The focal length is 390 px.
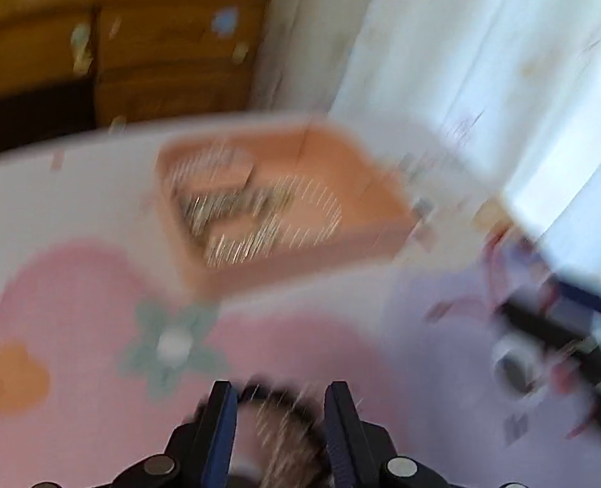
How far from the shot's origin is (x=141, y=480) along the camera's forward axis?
6.1cm

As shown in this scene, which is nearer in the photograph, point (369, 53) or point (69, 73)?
point (369, 53)

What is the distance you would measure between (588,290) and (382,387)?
148 millimetres

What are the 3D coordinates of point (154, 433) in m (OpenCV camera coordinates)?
(-0.082, 0.105, 0.186)

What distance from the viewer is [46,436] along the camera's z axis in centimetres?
16.4

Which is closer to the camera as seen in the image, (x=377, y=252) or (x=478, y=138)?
(x=377, y=252)

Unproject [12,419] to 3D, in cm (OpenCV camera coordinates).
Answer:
(-17.0, 9.7, 16.2)

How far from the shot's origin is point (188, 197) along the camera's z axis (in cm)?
30.4

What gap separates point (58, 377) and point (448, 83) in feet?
1.893

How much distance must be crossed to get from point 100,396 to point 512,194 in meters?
0.503

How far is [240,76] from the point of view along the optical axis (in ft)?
2.627

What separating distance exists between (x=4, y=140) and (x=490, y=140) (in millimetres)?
962

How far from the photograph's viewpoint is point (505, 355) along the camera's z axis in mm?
291

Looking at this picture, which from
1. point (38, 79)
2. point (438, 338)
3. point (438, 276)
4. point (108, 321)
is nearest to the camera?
point (108, 321)

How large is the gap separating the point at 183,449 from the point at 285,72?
76.2 cm

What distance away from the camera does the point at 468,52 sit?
45.9cm

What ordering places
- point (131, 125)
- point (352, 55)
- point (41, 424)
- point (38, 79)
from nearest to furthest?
point (41, 424) < point (352, 55) < point (38, 79) < point (131, 125)

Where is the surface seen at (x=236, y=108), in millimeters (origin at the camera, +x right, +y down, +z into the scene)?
(-146, -323, 863)

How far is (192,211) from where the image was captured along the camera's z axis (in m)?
0.281

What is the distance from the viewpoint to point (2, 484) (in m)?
0.135

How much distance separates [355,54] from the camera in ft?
1.724

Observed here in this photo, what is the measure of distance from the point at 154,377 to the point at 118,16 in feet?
2.199

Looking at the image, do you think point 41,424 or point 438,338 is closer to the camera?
point 41,424
